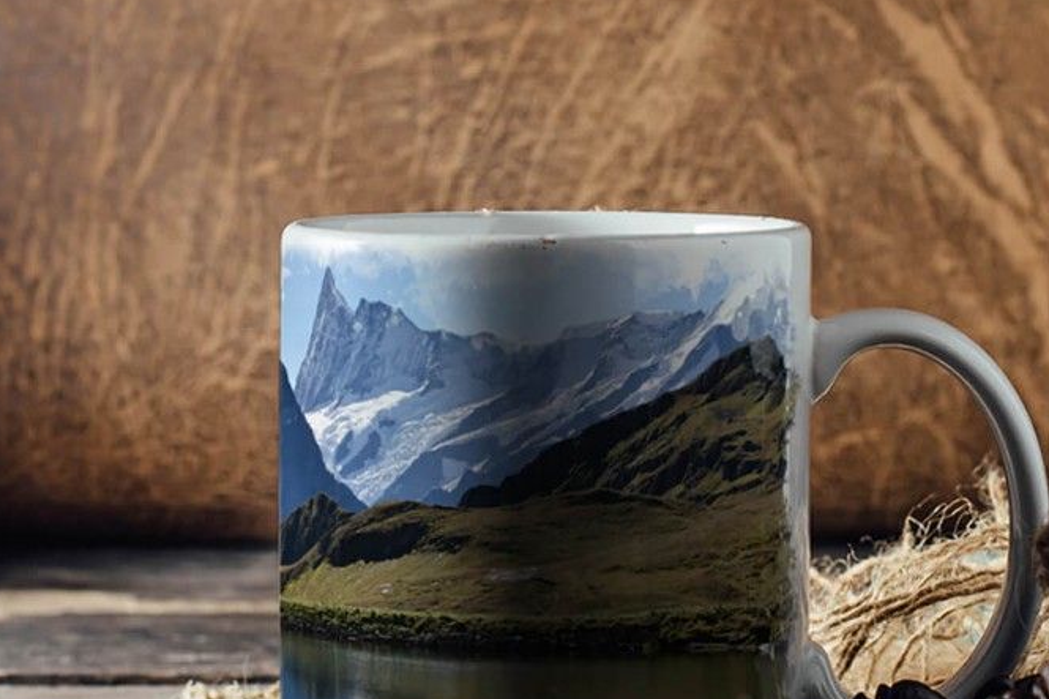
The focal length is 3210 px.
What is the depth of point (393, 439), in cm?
46.5
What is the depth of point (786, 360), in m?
0.48
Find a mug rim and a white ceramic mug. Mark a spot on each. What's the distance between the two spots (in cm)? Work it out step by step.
Mug rim: pixel (548, 224), depth ≈ 53.1 cm
White ceramic mug: pixel (559, 508), depth ≈ 46.1 cm
Offset across the image ≈ 4.5 cm
Depth offset = 53.1 - 46.1 = 7.0 cm
Straight-line distance = √(offset across the image² + depth offset²) = √(4.5² + 7.0²) = 8.3 cm
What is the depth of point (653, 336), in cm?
46.5
